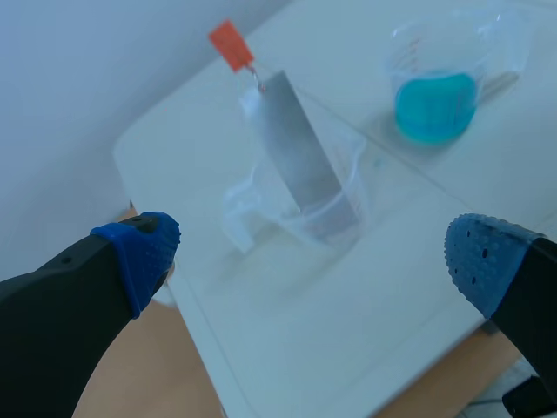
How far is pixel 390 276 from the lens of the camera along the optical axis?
0.944ft

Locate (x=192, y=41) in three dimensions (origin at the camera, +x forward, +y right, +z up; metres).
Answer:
(0.672, -0.175, 0.346)

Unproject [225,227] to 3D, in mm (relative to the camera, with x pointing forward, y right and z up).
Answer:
(380, -61, -13)

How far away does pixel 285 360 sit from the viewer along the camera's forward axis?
0.28 meters

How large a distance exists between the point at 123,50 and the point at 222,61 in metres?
0.20

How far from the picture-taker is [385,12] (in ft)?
1.57

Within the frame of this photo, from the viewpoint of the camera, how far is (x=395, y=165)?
1.124 ft

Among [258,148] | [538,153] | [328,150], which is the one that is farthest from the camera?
[258,148]

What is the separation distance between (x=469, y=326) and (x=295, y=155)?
19.1 centimetres

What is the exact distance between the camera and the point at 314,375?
0.27 meters

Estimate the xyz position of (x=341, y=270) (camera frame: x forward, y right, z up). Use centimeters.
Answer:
(30.6, 5.4, -4.9)

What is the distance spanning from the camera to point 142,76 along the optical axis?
66.0 centimetres

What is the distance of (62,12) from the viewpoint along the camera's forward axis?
54.2cm

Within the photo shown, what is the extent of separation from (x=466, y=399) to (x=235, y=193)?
14.93 inches

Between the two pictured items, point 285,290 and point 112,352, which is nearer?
point 285,290

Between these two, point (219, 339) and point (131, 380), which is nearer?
point (219, 339)

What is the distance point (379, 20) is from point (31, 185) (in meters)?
0.69

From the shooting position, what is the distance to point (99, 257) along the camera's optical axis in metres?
0.08

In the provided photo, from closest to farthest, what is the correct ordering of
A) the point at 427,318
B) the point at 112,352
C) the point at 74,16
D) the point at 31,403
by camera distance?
1. the point at 31,403
2. the point at 427,318
3. the point at 74,16
4. the point at 112,352

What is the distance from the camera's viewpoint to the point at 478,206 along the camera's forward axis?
291 millimetres

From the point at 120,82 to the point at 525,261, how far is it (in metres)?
0.72

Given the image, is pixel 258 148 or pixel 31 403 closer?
pixel 31 403

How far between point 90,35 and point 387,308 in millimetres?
640
